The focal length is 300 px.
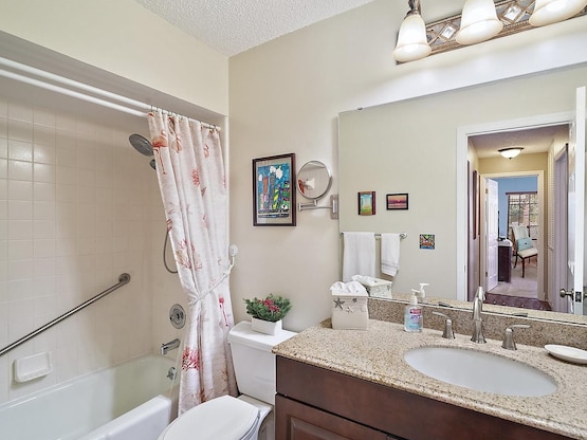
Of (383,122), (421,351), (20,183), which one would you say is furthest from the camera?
(20,183)

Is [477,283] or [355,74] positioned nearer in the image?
[477,283]

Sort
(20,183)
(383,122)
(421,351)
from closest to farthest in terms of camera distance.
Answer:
(421,351) < (383,122) < (20,183)

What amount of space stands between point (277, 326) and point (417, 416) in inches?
35.6

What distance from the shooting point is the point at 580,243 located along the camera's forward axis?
41.6 inches

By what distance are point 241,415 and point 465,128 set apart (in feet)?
5.24

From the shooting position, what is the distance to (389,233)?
4.90 ft

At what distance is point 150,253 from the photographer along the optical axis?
2446 mm

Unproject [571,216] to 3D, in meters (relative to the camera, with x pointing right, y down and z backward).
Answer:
(1.07, -0.01, -1.13)

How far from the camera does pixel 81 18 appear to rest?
1.35 m

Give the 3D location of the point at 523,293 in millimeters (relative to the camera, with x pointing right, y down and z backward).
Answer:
(949, 304, -1226)

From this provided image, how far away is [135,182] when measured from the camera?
2381 mm

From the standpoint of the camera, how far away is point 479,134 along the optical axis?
1288 millimetres

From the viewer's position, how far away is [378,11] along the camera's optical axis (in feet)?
4.94

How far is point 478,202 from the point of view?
1.32 m

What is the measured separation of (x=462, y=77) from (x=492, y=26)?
0.20 metres

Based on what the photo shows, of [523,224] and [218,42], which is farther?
[218,42]

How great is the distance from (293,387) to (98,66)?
5.34ft

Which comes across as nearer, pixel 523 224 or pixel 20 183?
pixel 523 224

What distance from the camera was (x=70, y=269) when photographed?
2.00 m

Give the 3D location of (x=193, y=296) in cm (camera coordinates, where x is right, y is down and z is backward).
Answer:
(-56, 43, -169)

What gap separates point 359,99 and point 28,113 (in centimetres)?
194

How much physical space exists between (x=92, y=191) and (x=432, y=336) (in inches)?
89.3
